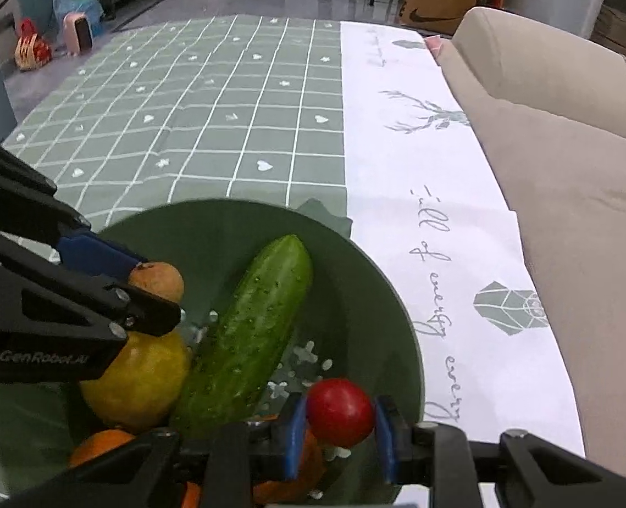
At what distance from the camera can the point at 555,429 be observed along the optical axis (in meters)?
0.21

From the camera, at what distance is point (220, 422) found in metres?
0.18

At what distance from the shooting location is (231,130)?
1.353 ft

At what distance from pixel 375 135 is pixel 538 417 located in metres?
0.31

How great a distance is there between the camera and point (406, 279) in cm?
29.1

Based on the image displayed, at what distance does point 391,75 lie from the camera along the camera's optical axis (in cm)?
53.7

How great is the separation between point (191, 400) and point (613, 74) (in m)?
0.86

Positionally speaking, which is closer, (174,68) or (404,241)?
(404,241)

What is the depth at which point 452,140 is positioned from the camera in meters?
0.43

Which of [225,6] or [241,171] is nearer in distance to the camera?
[241,171]

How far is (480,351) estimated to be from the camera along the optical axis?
0.829 feet

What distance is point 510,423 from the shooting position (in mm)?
218

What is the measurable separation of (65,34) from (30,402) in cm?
232.0

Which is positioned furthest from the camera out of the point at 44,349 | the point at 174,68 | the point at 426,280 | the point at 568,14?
the point at 568,14

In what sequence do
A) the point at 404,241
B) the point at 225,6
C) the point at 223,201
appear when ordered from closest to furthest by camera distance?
the point at 223,201, the point at 404,241, the point at 225,6

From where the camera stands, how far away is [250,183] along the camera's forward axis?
35.2 centimetres

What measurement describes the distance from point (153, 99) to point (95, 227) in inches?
9.20

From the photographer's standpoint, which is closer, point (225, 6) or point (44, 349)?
point (44, 349)

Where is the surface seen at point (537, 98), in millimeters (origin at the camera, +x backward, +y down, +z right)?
(-569, -268, 357)

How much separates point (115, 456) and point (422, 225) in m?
0.30

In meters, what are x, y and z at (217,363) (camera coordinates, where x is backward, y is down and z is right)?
(-0.185, 0.050, -0.045)

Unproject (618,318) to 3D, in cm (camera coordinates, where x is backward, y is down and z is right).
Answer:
(-27.2, 4.6, 25.4)

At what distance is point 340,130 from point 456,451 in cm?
38.4
